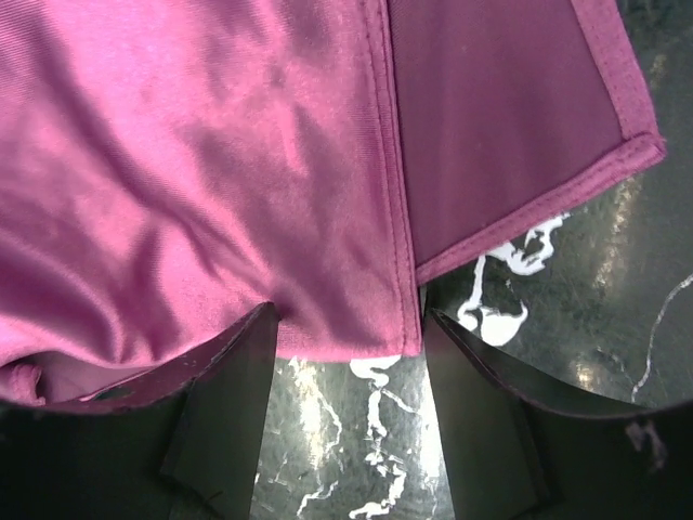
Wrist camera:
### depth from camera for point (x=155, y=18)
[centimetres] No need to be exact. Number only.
12

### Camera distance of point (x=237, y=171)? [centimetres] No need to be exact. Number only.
14

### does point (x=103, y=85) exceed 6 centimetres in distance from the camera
yes

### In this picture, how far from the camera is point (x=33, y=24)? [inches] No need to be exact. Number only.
5

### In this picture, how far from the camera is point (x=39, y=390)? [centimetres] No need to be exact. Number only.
20

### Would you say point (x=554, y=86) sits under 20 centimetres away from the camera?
yes

